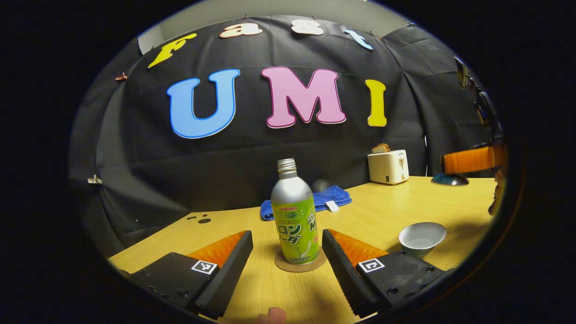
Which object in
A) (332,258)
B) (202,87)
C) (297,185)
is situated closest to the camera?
(332,258)

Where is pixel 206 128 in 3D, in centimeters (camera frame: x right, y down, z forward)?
(-32.2, -15.1, 51.3)

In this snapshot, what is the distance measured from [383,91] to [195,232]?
3.578ft

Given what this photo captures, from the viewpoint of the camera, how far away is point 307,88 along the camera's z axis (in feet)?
1.81

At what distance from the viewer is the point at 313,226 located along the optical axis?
192mm

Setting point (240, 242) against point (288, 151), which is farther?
point (288, 151)

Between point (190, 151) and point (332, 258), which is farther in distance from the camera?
point (190, 151)

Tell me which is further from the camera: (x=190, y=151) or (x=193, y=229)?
(x=190, y=151)

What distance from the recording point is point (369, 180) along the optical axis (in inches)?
26.39

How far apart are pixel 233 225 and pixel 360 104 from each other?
29.99 inches

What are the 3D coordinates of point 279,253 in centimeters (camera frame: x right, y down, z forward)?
(-1.7, 18.9, 22.3)

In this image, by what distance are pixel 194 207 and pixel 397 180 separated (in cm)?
93.7

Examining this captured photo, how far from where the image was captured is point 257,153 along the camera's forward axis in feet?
1.87

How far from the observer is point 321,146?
0.60m

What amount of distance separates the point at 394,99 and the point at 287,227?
91.5cm

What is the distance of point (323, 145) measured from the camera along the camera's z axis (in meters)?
0.61

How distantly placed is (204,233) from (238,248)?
339mm

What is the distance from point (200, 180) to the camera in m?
0.55

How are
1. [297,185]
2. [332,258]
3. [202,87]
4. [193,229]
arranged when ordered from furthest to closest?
[202,87] > [193,229] > [297,185] > [332,258]

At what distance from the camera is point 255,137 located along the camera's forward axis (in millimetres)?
556

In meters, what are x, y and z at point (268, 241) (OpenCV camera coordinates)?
(-0.043, 0.195, 0.277)

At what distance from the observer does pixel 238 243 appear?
0.337 feet

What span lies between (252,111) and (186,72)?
46.2 centimetres
